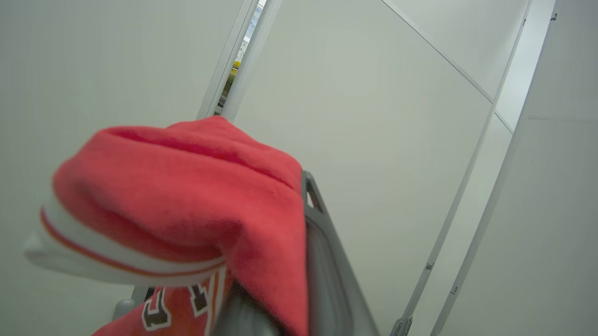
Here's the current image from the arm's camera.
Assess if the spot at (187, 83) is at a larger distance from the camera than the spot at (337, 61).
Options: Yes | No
No
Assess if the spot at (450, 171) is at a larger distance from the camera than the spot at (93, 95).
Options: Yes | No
Yes
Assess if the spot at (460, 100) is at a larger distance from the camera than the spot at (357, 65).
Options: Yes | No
Yes
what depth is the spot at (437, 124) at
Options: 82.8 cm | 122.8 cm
82.8 cm
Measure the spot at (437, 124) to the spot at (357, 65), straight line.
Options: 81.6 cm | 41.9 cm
41.9 cm
